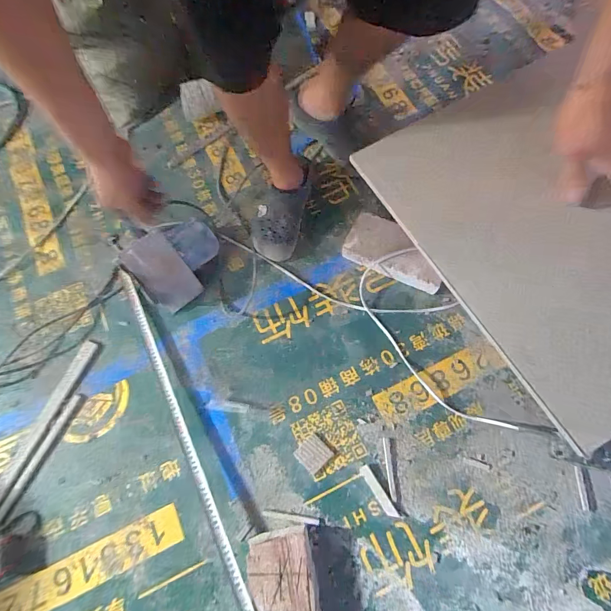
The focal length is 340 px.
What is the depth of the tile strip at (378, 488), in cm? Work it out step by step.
Edge pixels: (361, 466), (395, 518)
Physical size ~ 11.4 cm
Size in the image = sqrt((395 - 361)**2 + (518 - 466)**2) = 62 px
Distance = focal length * physical size / size in the image = 340 * 11.4 / 62 = 62.5 cm
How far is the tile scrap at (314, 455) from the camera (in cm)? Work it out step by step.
Edge pixels: (301, 442), (325, 466)
Physical size ~ 6.7 cm
Size in the image = sqrt((325 - 301)**2 + (466 - 442)**2) = 34 px
Distance = focal length * physical size / size in the image = 340 * 6.7 / 34 = 67.0 cm
